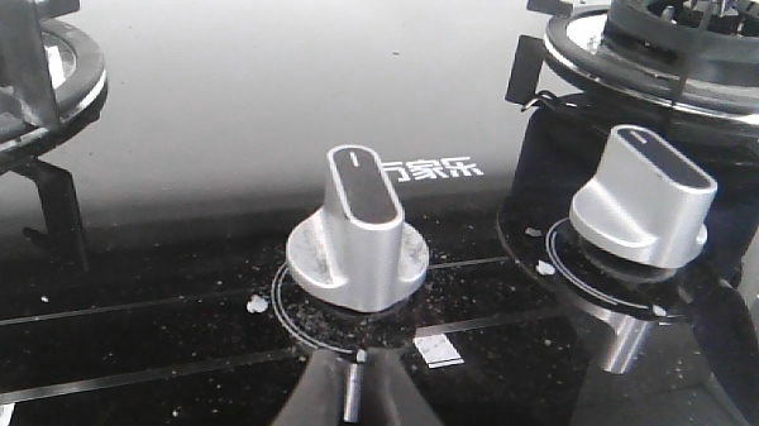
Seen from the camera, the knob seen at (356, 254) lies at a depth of 16.7 centimeters.
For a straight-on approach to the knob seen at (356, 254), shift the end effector 0.1 centimeters right and 0.4 centimeters up.
